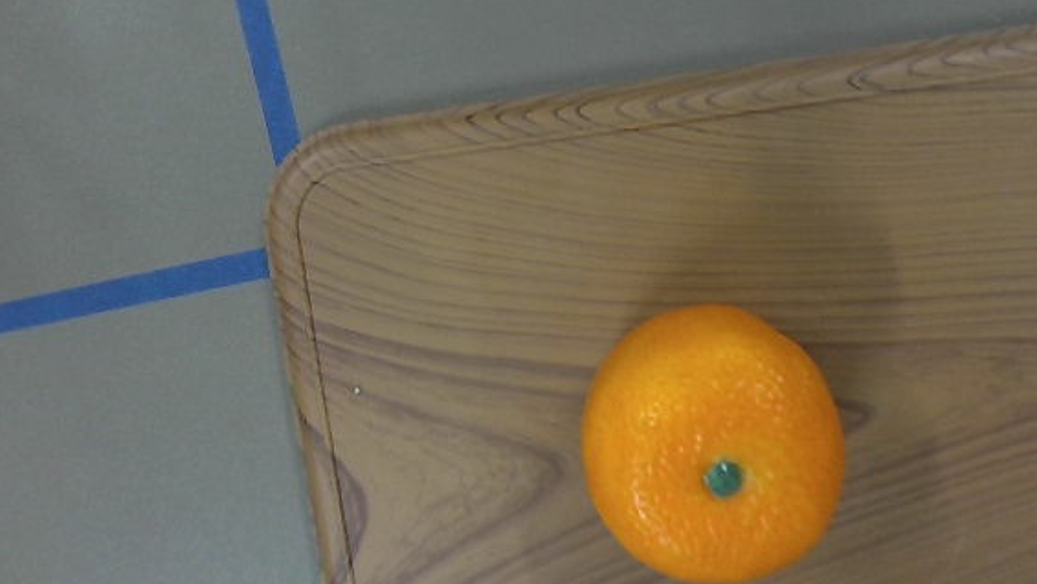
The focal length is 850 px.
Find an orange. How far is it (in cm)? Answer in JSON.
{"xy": [713, 436], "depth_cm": 20.9}
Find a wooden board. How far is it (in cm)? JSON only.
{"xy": [940, 212], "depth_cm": 25.2}
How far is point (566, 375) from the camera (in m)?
0.265
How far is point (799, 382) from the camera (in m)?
0.213
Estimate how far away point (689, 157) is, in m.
0.256
